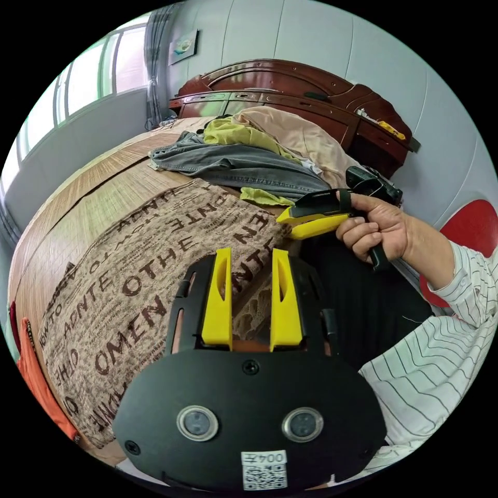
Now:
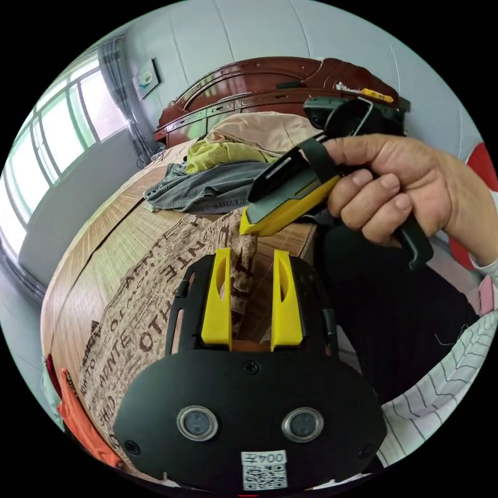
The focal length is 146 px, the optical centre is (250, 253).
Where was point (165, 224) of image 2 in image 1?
[168, 183]
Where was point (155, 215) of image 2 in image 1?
[159, 174]
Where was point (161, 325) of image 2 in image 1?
[156, 270]
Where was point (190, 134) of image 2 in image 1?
[203, 111]
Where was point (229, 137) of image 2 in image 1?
[253, 124]
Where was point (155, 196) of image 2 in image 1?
[164, 156]
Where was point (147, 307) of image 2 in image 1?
[142, 252]
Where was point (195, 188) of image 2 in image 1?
[210, 157]
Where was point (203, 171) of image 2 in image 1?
[222, 145]
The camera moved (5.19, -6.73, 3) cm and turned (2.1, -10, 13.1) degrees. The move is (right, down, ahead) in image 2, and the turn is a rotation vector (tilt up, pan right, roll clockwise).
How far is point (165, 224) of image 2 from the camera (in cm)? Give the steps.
Match in image 1: (168, 183)
Lens distortion: too large to triangulate
Depth ≈ 49.4 cm
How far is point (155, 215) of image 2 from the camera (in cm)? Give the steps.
Match in image 1: (159, 174)
Lens distortion: too large to triangulate
Depth ≈ 55.3 cm
